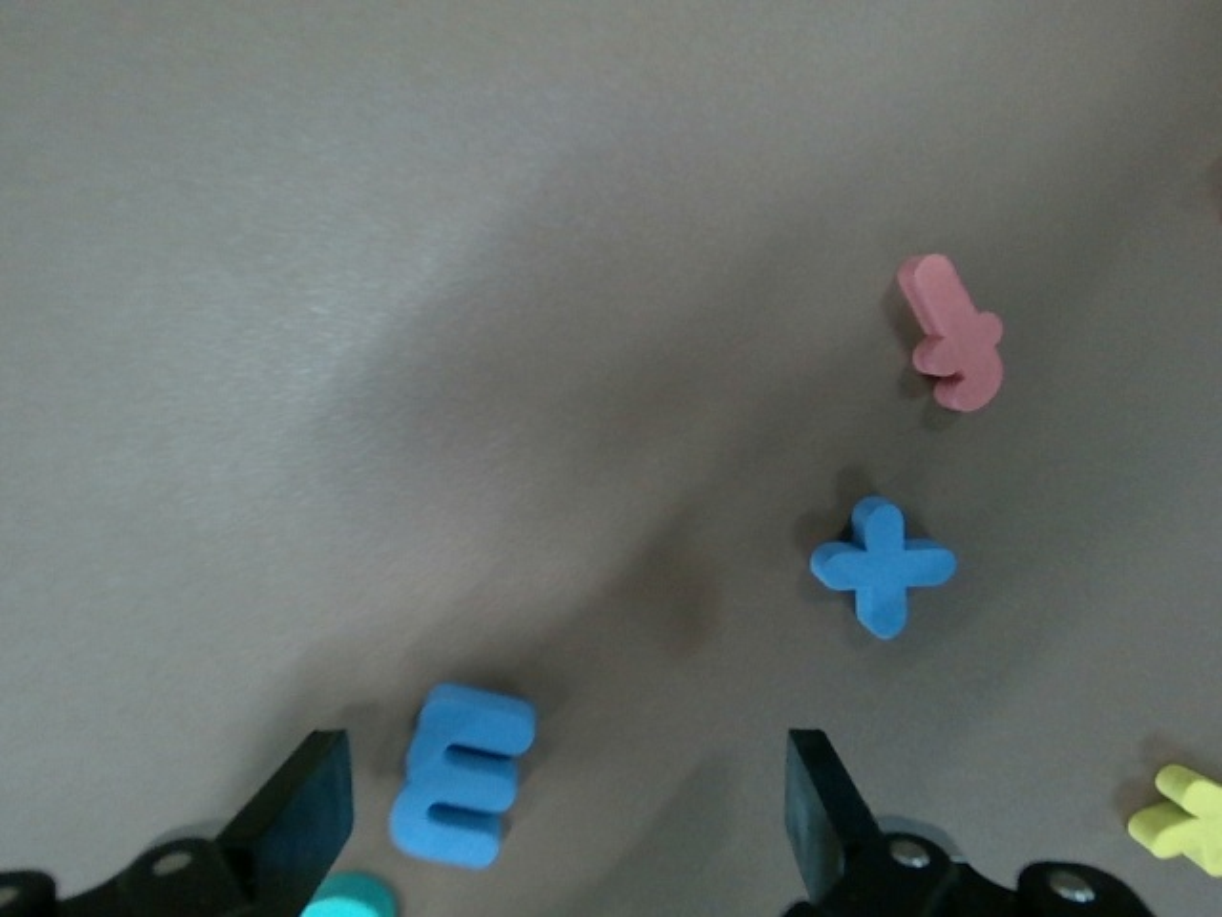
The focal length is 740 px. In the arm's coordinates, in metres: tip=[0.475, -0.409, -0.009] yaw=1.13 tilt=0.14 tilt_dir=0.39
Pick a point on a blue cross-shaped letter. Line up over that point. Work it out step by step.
Blue cross-shaped letter: at (883, 566)
Going straight down, the gripper lands at: (570, 741)
Offset right in the image: about 0.072 m
Offset up in the image: about 0.038 m
Image right, in the arm's axes = (cos(yaw), sin(yaw)) = (cos(1.13), sin(1.13)) = (0.427, 0.904)
Image up, in the arm's axes = (-sin(yaw), cos(yaw)) = (-0.904, 0.427)
Move = offset right * image right + offset up * image up = 0.072 * (0.427, 0.904) + 0.038 * (-0.904, 0.427) = (-0.004, 0.081) m
Goal = tip + move = (0.475, -0.409) + (-0.004, 0.081) = (0.471, -0.328) m
Length of the move = sqrt((-0.004)^2 + 0.081^2) = 0.081 m
Already lined up (within 0.02 m)? 0.081 >= 0.02, so no
